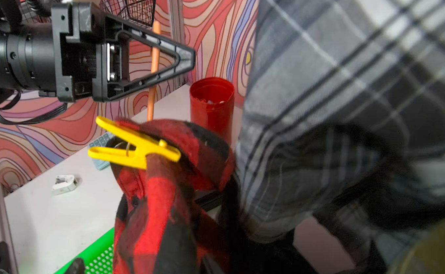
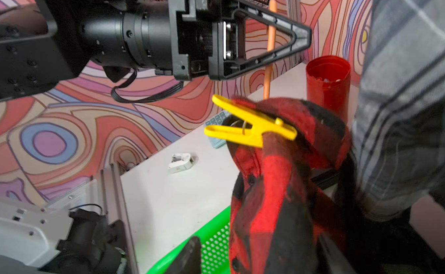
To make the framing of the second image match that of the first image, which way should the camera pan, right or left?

right

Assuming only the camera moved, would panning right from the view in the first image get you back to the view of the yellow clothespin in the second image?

no

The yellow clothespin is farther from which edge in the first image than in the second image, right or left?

right

